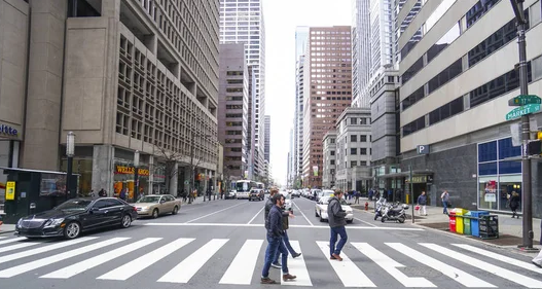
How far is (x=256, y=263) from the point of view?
9.13 m

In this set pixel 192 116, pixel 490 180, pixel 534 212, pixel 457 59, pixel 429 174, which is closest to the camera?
pixel 534 212

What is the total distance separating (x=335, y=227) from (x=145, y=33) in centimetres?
4225

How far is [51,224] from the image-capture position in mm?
12847

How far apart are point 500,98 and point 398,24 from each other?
27.1 metres

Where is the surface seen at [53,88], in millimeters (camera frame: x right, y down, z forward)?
(-19142, -4911, 34286)

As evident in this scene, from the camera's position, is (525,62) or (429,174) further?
(429,174)

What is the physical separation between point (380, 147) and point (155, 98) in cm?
3437

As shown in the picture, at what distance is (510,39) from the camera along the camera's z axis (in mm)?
23895

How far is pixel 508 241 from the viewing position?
13.4m

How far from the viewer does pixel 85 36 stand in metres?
35.3

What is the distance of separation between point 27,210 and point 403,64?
1641 inches

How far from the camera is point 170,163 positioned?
1761 inches

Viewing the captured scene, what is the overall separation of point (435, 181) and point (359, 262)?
29677 millimetres

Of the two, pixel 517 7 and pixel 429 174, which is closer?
pixel 517 7

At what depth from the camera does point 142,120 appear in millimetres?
41980

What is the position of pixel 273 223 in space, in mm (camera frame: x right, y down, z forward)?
(45, 1560, 7528)

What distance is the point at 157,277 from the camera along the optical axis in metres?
7.74

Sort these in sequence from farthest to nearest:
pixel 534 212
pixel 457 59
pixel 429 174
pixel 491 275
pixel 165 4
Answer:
pixel 165 4 → pixel 429 174 → pixel 457 59 → pixel 534 212 → pixel 491 275

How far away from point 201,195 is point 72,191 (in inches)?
2027

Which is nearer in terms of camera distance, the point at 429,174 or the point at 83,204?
the point at 83,204

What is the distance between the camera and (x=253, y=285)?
717 centimetres

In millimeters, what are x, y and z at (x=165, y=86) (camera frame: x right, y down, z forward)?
(-13580, -7404, 49337)
